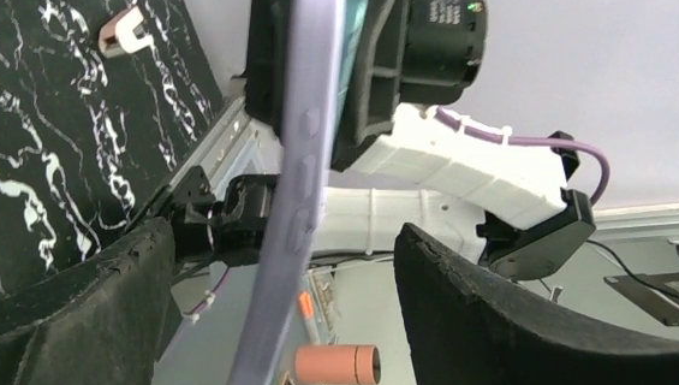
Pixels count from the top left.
What is the depth value of the spot at pixel column 380, row 73, in mm?
228 mm.
Estimate depth: the spot at pixel column 160, row 379. [mm]
534 mm.
Tell me the distance between the spot at pixel column 380, row 73 and the spot at pixel column 142, row 71. [mm]
418 mm.
The spot at pixel column 36, row 176 or the spot at pixel column 423, row 351: which one is farther away from the camera?
The spot at pixel column 36, row 176.
